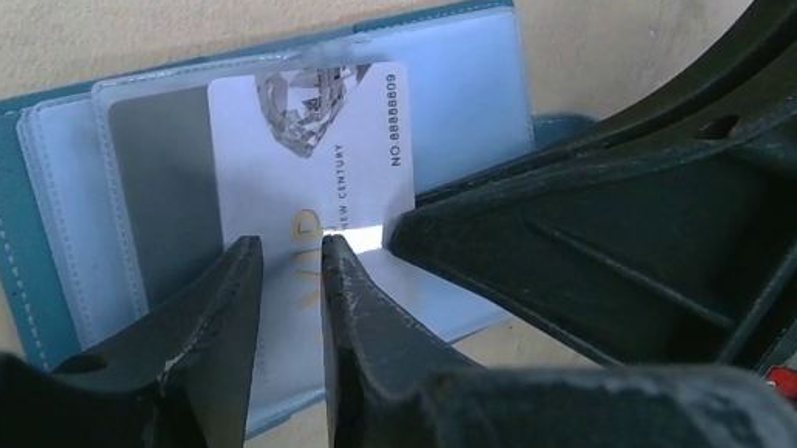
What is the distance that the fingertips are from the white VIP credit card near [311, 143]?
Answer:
0.027 m.
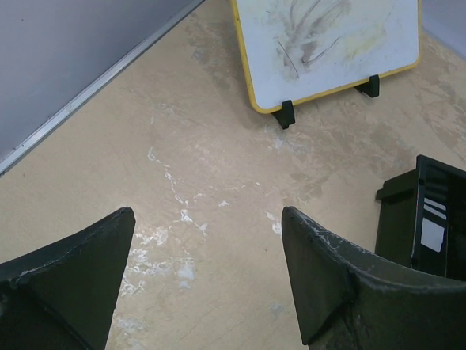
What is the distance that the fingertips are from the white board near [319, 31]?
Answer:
0.339 m.
